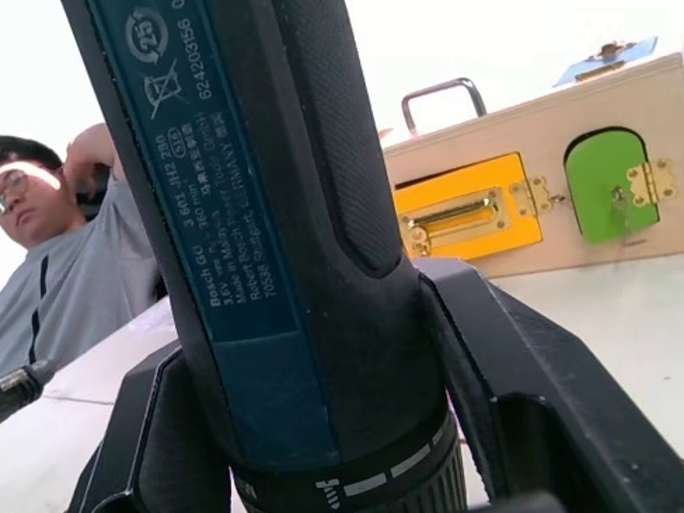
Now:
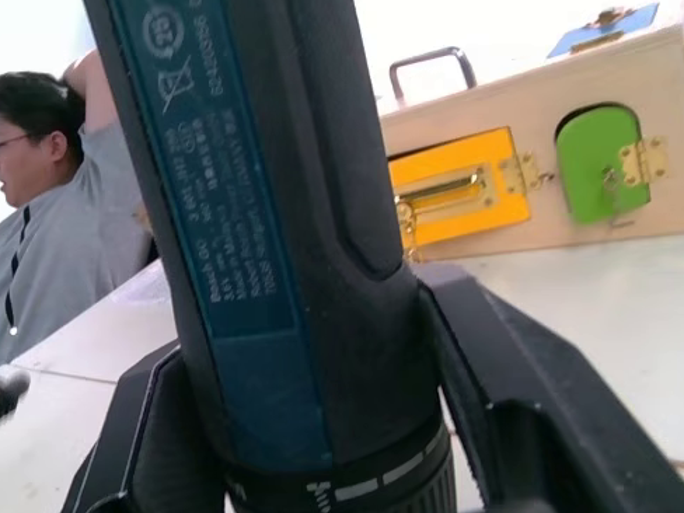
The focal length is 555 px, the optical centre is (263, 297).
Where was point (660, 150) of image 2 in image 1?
[667, 171]
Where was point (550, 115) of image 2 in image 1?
[558, 140]
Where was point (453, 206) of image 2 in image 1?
[466, 230]
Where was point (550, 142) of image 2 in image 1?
[559, 165]
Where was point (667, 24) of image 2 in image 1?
[667, 53]
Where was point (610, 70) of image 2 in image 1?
[615, 95]
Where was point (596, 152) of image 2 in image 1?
[605, 173]
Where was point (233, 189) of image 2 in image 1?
moved
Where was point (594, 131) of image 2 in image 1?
[602, 153]
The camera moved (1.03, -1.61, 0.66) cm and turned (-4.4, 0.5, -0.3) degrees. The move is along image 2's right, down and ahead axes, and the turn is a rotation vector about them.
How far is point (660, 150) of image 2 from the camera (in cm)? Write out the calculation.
Same point in image 1: (667, 171)
Lens distortion: too large to triangulate
Depth ≈ 35.0 cm
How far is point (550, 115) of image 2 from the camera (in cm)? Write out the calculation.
Same point in image 1: (558, 140)
Lens distortion: small
Without the rotation = (558, 140) rotated by (4.4, -0.5, 0.3) degrees = (560, 95)
Disparity in y = 95 − 115 = -20 px
Pixels from centre = 95 − 297 = -202 px
Depth = (focal length × move down − pixels from centre × move ahead) / disparity = (555 × (-1.61) − (-202) × 0.66) / (-20) = (-893.55 − (-133.32)) / (-20) = -760.23 / (-20) = 38.0 cm
